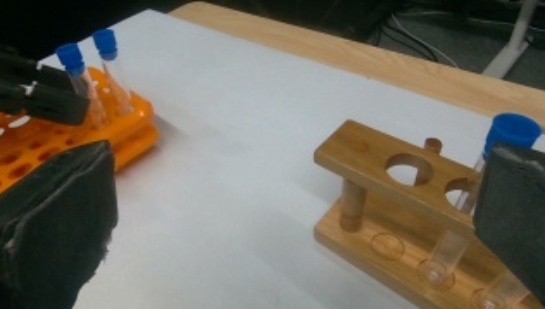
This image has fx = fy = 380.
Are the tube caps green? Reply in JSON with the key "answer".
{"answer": "no"}
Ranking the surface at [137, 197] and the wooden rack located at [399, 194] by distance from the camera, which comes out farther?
Between the surface at [137, 197] and the wooden rack located at [399, 194], the greater distance from the camera belongs to the surface at [137, 197].
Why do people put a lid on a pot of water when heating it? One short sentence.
A lid traps heat so the water boils faster.
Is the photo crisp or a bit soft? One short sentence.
The photo looks a bit soft and grainy.
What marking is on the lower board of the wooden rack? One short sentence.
It has round recesses for holding the bottoms of tubes.
